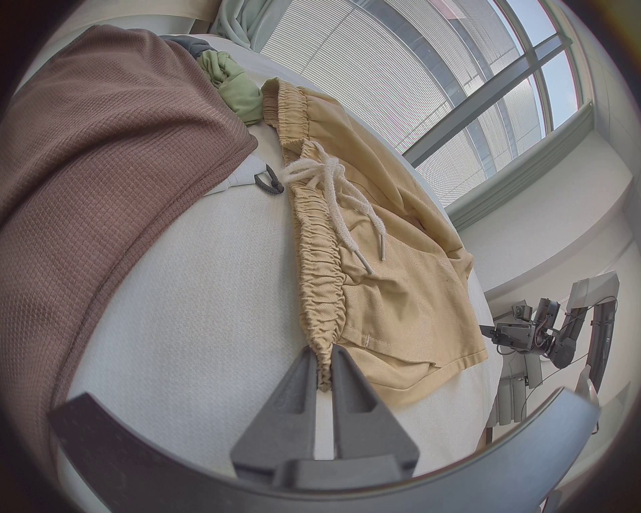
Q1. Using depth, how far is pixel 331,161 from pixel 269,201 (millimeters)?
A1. Approximately 56 mm.

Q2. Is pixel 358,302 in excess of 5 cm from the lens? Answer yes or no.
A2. Yes

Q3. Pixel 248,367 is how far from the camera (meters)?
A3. I'd say 0.067 m.

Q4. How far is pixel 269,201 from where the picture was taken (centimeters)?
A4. The depth is 12.1 cm.

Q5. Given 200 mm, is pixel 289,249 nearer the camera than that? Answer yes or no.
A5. Yes

